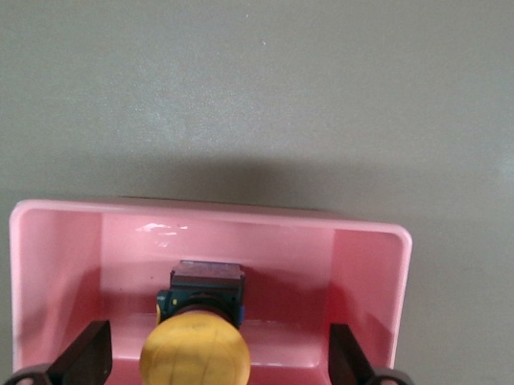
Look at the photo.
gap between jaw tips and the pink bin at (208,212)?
0.059 m
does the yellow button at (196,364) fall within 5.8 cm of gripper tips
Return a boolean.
True
